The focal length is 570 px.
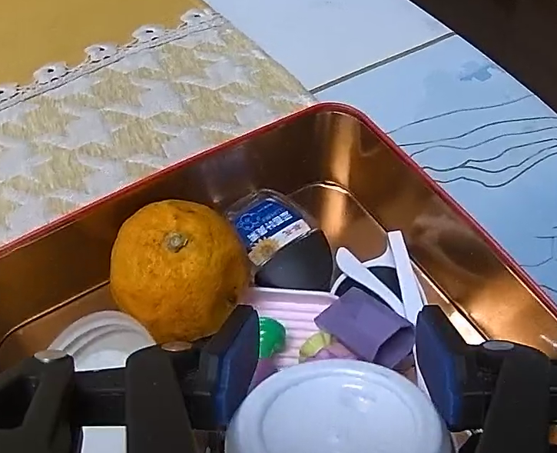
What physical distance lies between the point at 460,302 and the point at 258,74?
0.604ft

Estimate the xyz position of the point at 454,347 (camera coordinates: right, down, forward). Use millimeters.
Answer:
(37, 27, 119)

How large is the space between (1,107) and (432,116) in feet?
0.860

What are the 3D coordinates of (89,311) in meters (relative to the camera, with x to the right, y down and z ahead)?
(-0.079, 0.036, 0.232)

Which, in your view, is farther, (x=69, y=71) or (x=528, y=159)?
(x=69, y=71)

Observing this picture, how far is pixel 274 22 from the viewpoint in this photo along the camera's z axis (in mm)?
376

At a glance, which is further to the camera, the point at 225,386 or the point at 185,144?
the point at 185,144

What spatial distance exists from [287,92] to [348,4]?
114mm

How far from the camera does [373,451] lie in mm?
99

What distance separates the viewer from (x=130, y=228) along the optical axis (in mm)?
203

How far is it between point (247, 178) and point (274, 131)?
25mm

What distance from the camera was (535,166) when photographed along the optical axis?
12.10 inches

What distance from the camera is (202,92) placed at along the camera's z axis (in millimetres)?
329

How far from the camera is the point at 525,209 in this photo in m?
0.289

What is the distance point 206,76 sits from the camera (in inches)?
13.31

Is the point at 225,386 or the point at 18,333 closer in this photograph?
the point at 225,386

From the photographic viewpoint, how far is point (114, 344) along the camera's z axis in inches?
7.19

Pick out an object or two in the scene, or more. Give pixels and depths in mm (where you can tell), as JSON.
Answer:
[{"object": "small blue-labelled bottle", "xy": [271, 224], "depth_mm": 245}, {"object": "white-lidded cup", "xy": [340, 427]}, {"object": "purple toy", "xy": [363, 323], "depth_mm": 207}, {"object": "red-rimmed copper tin", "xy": [406, 161], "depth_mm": 219}, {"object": "white lid", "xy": [98, 346], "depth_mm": 185}]
